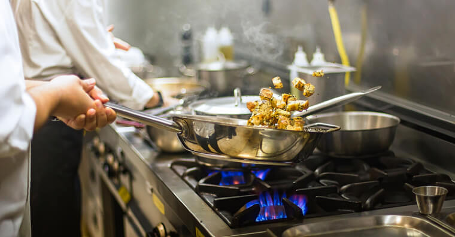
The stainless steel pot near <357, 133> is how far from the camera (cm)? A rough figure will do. ~163 cm.
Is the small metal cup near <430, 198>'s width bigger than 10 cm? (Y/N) N.
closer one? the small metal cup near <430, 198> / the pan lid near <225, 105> The small metal cup.
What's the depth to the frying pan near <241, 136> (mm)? ~1440 mm.
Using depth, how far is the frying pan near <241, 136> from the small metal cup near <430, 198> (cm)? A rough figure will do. ~40 cm.
